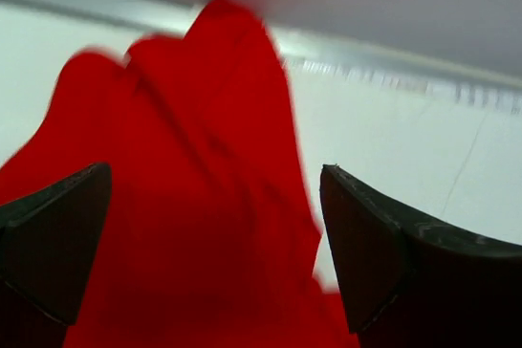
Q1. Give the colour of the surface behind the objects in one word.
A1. white

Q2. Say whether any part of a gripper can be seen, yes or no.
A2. yes, two dark fingers

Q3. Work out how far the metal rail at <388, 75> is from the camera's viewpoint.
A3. 284 millimetres.

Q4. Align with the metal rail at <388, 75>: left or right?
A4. Right.

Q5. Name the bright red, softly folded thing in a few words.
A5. a red cloth

